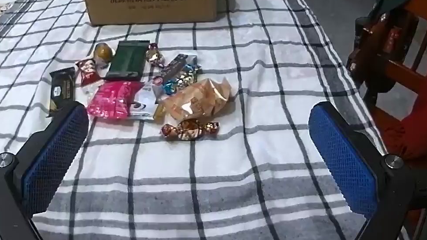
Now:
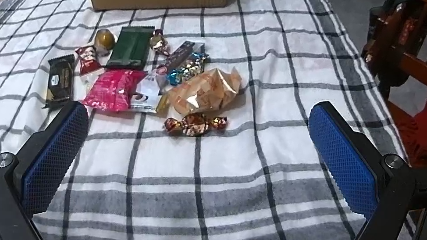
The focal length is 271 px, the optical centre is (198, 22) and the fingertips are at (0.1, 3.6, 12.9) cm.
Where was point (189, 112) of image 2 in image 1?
[184, 118]
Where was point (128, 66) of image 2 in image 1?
[126, 77]
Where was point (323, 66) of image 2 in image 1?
[308, 75]
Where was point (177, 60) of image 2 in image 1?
[171, 72]
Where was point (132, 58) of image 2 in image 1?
[130, 70]
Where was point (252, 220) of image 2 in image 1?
[243, 215]
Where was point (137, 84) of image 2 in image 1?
[135, 94]
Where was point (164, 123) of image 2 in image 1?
[161, 129]
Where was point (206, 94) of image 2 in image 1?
[199, 101]
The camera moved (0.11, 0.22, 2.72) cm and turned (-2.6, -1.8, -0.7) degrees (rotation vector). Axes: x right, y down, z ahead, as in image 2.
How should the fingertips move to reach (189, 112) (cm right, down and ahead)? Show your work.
Same point in image 1: (184, 118)
Lens distortion: small
Without the rotation = (184, 118) rotated by (2.6, 1.8, 0.7) degrees = (192, 104)
Parallax in y = 104 - 112 = -8 px, too small to triangulate
Estimated depth ≈ 24.5 cm
Right of the camera ≈ -0.9 cm
Down from the camera ≈ 8.4 cm
From the fingertips = (right, down, depth) - fingertips = (-0.9, 8.4, 24.5) - (0.1, 3.6, 12.9) = (-1.0, 4.8, 11.6) cm
Between the fingers? no
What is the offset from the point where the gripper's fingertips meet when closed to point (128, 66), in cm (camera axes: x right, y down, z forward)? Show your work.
Same point in image 1: (126, 77)
Lens distortion: small
Without the rotation = (126, 77) rotated by (2.6, 1.8, 0.7) degrees = (135, 63)
Parallax in x = 135 - 128 = 7 px, too small to triangulate
Estimated depth ≈ 32.9 cm
Right of the camera ≈ -8.8 cm
Down from the camera ≈ 5.5 cm
From the fingertips = (right, down, depth) - fingertips = (-8.8, 5.5, 32.9) - (0.1, 3.6, 12.9) = (-8.9, 1.9, 20.0) cm
Between the fingers? no
